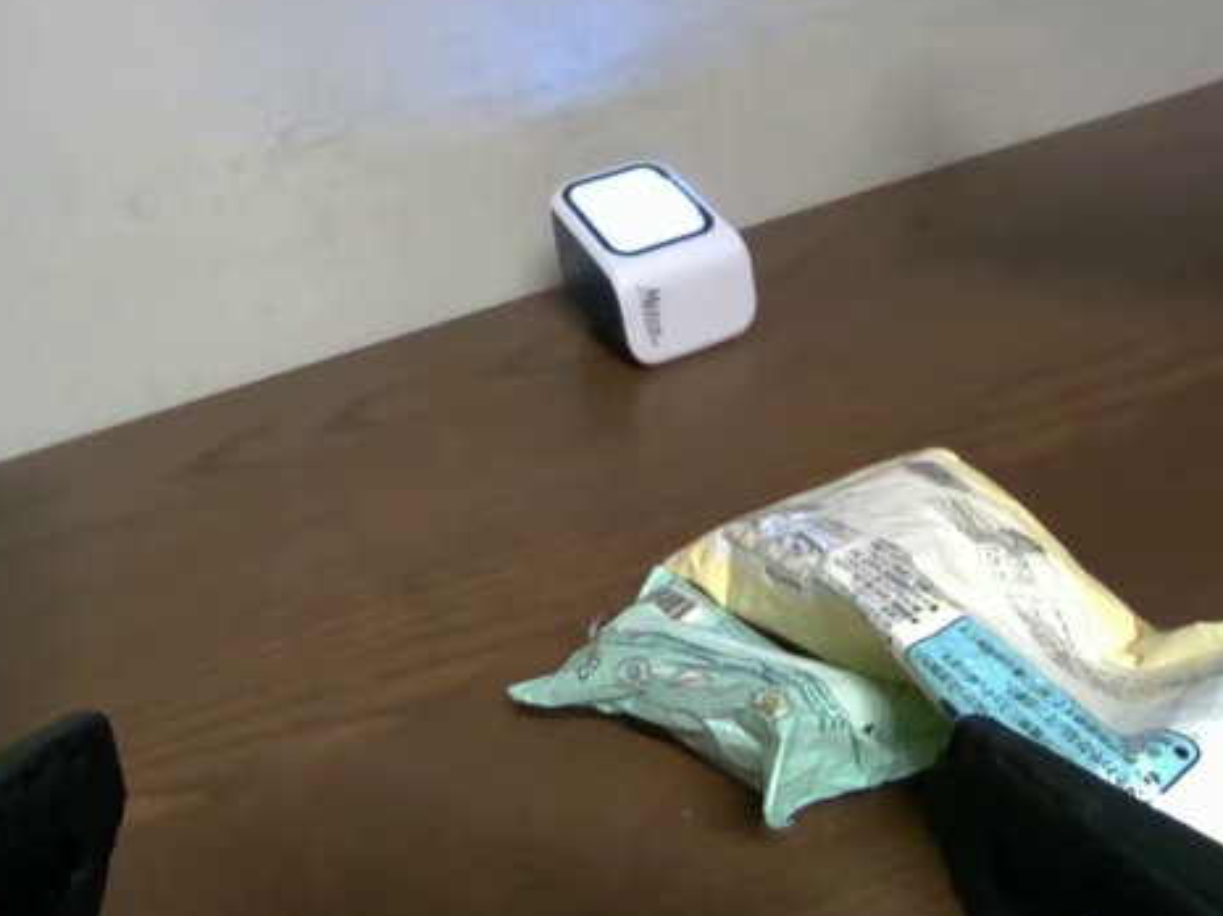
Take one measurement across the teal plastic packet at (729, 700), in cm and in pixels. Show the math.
Physical span ≈ 10.2 cm
Endpoints: (593, 634), (891, 780)
Apparent span = sqrt((891 - 593)^2 + (780 - 634)^2) = 332 px
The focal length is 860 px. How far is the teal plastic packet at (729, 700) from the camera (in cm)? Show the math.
Distance = focal length * physical span / apparent span = 860 * 10.2 / 332 = 26.4 cm
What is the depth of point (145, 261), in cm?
52.7
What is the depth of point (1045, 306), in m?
0.48
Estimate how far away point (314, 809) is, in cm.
28.6
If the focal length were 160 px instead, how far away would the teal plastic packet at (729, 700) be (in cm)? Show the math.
Distance = focal length * physical span / apparent span = 160 * 10.2 / 332 = 4.9 cm
